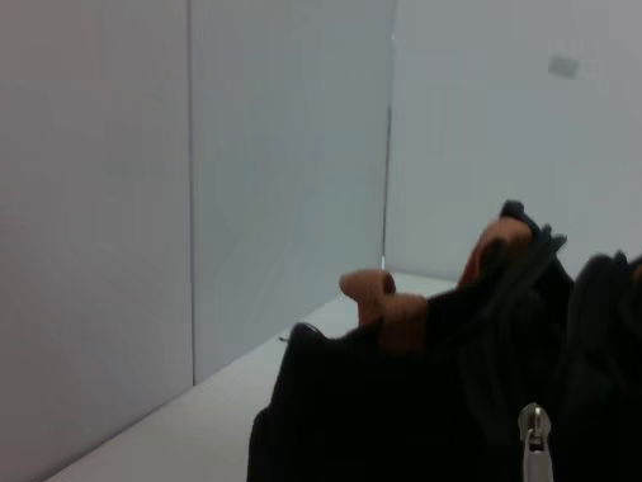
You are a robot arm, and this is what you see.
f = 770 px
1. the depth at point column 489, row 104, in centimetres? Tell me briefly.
Point column 489, row 104 appears at a camera distance of 88.4 centimetres.
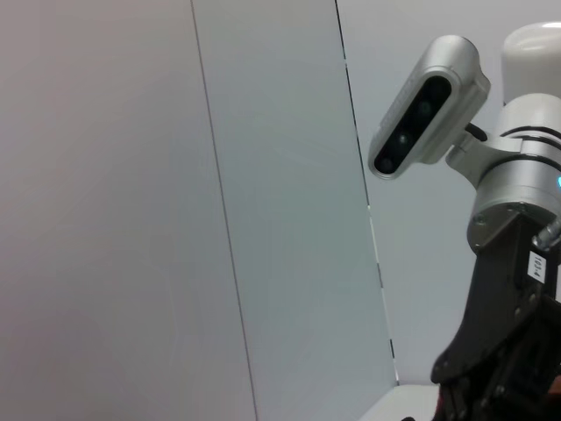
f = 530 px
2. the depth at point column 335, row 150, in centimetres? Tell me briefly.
Point column 335, row 150 appears at a camera distance of 87.1 centimetres.
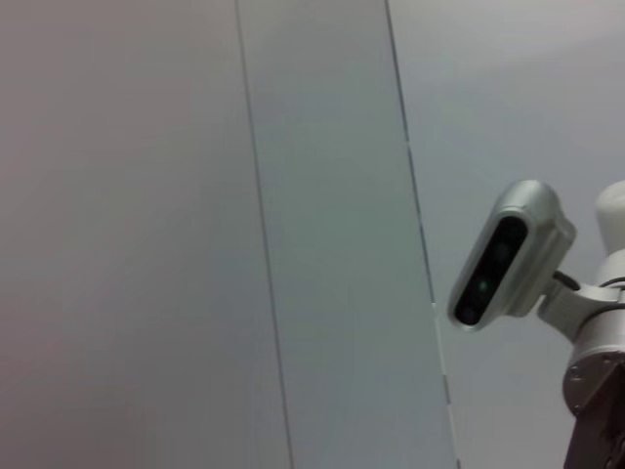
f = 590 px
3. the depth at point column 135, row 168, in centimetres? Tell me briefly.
Point column 135, row 168 appears at a camera distance of 52.1 centimetres.
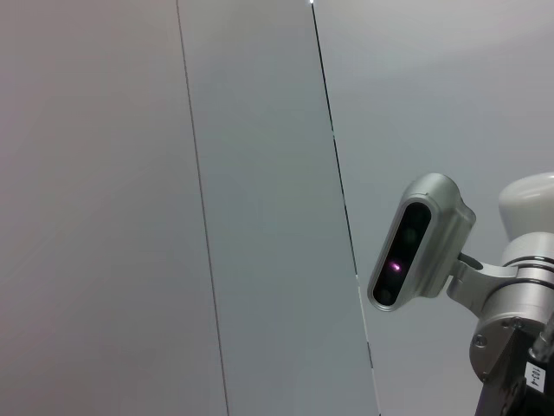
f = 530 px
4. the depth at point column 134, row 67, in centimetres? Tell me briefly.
Point column 134, row 67 appears at a camera distance of 58.5 centimetres.
